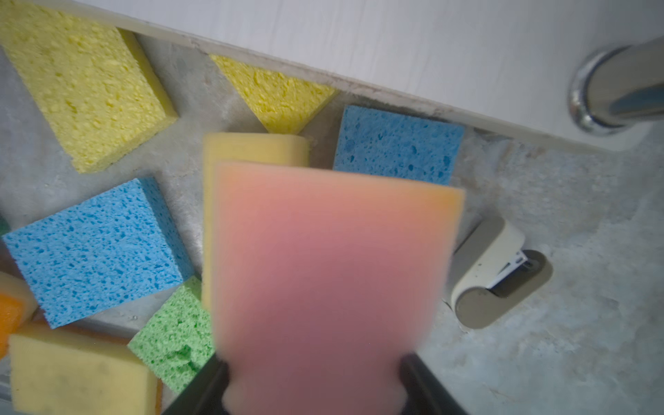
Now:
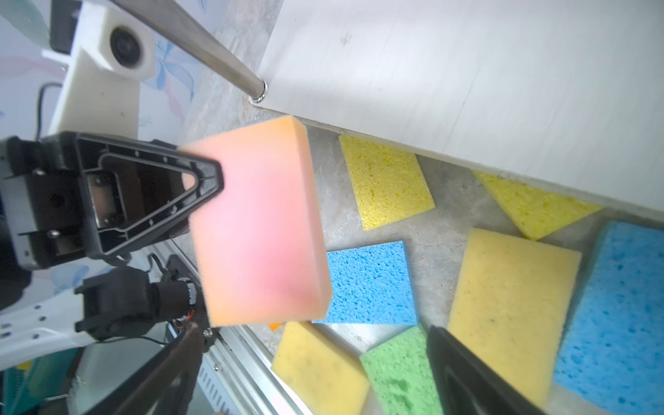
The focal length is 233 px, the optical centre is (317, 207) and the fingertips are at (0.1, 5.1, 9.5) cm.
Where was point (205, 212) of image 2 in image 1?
out of view
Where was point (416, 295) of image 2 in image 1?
[184, 243]
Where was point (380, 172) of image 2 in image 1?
[71, 67]
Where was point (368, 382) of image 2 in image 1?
[146, 368]
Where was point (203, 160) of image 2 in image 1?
out of view
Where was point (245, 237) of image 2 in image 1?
out of view
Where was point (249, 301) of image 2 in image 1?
out of view
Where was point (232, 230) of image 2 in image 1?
out of view
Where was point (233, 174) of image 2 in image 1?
out of view
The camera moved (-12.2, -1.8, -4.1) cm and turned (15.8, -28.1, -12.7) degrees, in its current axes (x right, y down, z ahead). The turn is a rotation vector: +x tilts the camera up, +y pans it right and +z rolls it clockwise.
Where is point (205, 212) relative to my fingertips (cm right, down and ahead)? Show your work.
Same point in image 1: out of view, so can't triangulate
Depth ~ 13.1 cm
Right of the camera = (x - centre x) * depth / focal length = (205 - 317) * 13.1 / 233 = -6.3 cm
Down from the camera = (y - centre y) * depth / focal length = (212 - 207) * 13.1 / 233 = 0.3 cm
Offset = (right, down, depth) - fingertips = (-6.3, 0.3, 13.1) - (0.1, 5.1, 9.5) = (-6.4, -4.8, 3.6) cm
Between the fingers? no
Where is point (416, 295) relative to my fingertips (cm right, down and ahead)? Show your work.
Same point in image 1: (184, 243)
Lens distortion: small
Without the rotation = (184, 243) rotated by (-15.8, 28.1, 12.7) degrees = (295, 287)
Disparity in x = 295 - 416 = -121 px
Pixels from centre = 295 - 317 = -22 px
Depth = (focal length * move right - pixels from centre * move ahead) / disparity = (233 * (-12.2) - (-22) * (-4.1)) / (-121) = (-2842.6 - 90.2) / (-121) = -2932.8 / (-121) = 24.2 cm
Right of the camera ~ 10.3 cm
Down from the camera ~ 8.5 cm
Offset = (right, down, depth) - fingertips = (10.3, 8.5, 24.2) - (0.1, 5.1, 9.5) = (10.2, 3.4, 14.7) cm
Between the fingers? no
